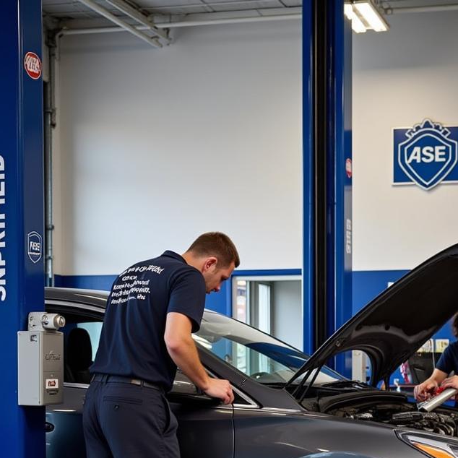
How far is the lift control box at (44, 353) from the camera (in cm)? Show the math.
Edge pixels: (41, 311), (39, 406)
Actual span ≈ 36.8 cm
Span in pixels = √((41 − 39)² + (406 − 311)²) = 95 px
Focal length ≈ 940 px
Depth = focal length × actual span ÷ span in pixels = 940 × 36.8 ÷ 95 = 364.1 cm
